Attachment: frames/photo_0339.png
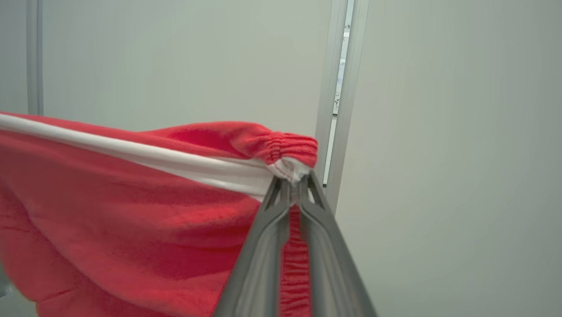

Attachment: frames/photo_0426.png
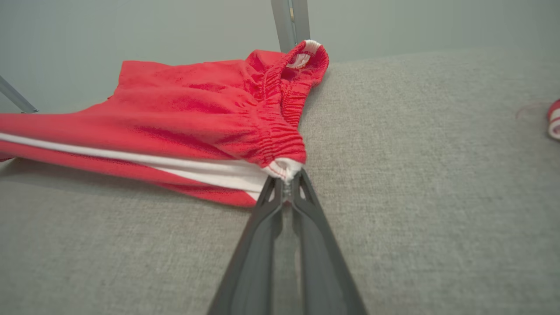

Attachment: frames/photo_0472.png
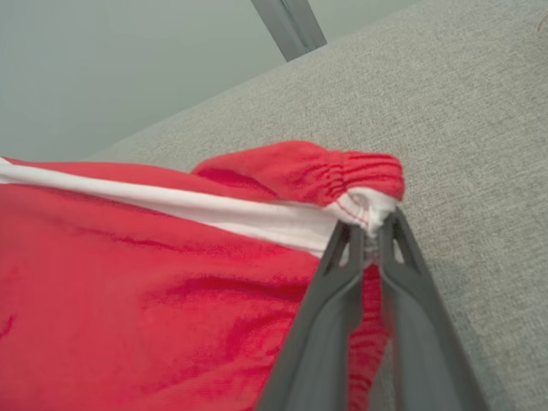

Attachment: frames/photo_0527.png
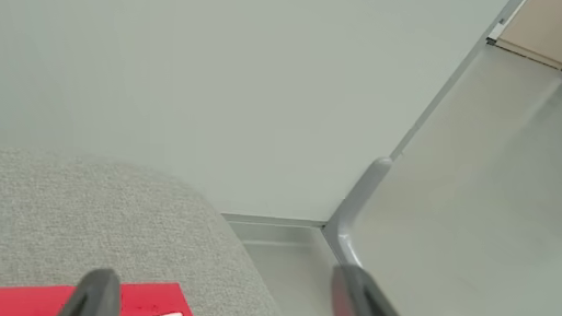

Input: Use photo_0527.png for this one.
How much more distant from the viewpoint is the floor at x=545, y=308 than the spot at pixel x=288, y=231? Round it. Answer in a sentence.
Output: How much farther the floor at x=545, y=308 is than the spot at pixel x=288, y=231 from the camera: 0.34 m.
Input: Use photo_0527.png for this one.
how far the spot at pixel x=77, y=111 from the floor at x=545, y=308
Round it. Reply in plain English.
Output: Straight-line distance, the spot at pixel x=77, y=111 to the floor at x=545, y=308: 1.24 m.
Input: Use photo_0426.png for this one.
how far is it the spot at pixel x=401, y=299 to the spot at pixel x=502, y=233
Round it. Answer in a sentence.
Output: distance from the spot at pixel x=401, y=299 to the spot at pixel x=502, y=233 is roughly 0.05 m
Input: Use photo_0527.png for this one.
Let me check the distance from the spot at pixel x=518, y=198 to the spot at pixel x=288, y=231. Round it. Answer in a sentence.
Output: The spot at pixel x=288, y=231 lies at a distance from the spot at pixel x=518, y=198 of about 1.09 m.
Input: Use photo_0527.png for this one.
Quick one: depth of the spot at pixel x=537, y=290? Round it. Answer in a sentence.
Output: The distance between the lens and the spot at pixel x=537, y=290 is 1.43 m.
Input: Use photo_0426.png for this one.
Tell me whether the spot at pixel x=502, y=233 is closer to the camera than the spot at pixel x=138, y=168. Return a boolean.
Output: true
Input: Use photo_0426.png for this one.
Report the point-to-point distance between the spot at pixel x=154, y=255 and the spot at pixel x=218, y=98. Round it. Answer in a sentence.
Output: The distance from the spot at pixel x=154, y=255 to the spot at pixel x=218, y=98 is 0.10 m.
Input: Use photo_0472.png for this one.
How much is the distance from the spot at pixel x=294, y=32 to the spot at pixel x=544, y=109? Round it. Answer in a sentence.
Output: The real-world distance between the spot at pixel x=294, y=32 and the spot at pixel x=544, y=109 is approximately 0.52 m.
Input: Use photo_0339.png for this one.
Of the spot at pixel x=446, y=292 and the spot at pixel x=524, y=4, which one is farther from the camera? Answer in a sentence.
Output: Given the spot at pixel x=524, y=4 and the spot at pixel x=446, y=292, the farther one from the lens is the spot at pixel x=446, y=292.
